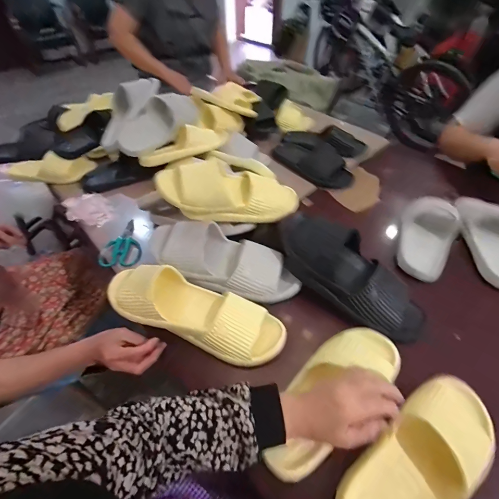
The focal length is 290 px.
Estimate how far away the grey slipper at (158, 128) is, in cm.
80.9
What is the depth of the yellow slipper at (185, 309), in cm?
50.6
